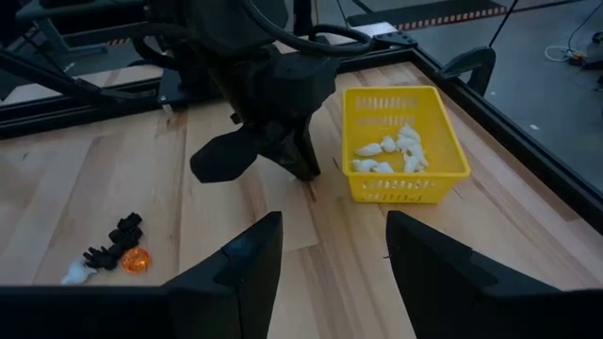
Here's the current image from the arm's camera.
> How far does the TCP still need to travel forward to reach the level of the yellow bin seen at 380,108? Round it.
12 inches
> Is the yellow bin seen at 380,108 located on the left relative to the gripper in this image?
no
